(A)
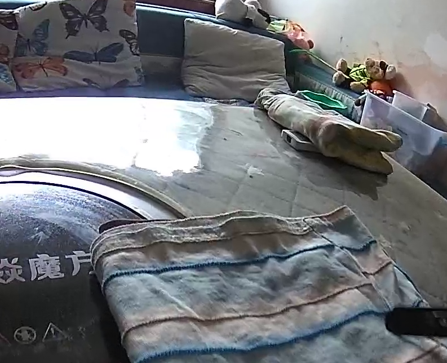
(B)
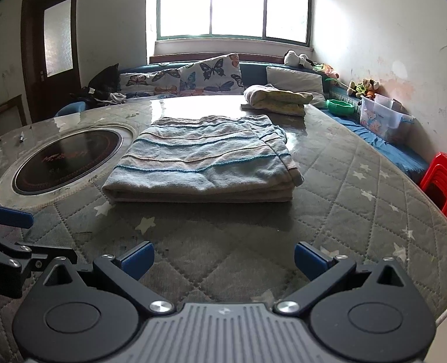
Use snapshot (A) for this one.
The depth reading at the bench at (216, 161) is 46 centimetres.
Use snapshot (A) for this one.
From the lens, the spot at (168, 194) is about 37 centimetres away.
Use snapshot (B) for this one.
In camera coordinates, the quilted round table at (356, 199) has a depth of 23 centimetres.
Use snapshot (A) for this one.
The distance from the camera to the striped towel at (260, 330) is 21 centimetres.
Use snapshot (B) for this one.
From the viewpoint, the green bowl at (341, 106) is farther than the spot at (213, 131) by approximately 129 centimetres.
